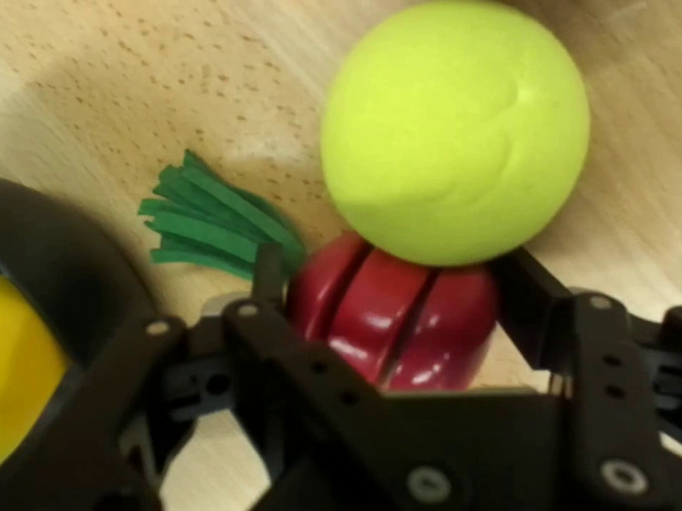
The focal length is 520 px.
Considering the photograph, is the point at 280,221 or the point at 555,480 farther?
the point at 280,221

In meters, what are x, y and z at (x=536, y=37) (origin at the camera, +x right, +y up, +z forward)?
(0.041, 0.046, 0.112)

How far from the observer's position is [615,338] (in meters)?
0.102

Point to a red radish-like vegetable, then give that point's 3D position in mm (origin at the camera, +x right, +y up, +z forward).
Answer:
(383, 312), at (10, -14, 131)

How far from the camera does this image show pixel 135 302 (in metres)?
0.203

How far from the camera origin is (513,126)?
0.111 m

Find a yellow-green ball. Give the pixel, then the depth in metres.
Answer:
(457,135), 0.112 metres

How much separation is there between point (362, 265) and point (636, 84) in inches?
3.30

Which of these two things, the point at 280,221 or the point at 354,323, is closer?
the point at 354,323

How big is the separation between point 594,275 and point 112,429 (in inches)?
5.34

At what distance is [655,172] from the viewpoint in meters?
0.143

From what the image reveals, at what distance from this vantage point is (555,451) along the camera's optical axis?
0.263ft

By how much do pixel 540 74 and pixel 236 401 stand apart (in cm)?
9.4

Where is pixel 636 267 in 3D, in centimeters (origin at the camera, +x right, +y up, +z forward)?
(8.3, -0.3, 15.2)

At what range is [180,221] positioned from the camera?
18.8 cm

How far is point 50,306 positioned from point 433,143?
130 millimetres

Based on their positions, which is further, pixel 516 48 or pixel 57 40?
pixel 57 40

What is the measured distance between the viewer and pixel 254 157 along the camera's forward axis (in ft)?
0.617

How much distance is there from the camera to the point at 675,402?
0.115m
